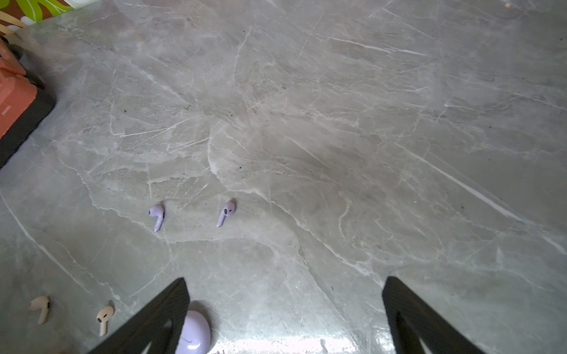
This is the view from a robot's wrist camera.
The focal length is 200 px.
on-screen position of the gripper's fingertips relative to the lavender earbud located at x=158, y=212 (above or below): Below.
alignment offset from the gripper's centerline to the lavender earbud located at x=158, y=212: 6 in left, then 3 in down.
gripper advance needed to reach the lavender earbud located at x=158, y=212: 6 in.
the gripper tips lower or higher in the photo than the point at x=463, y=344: Higher.
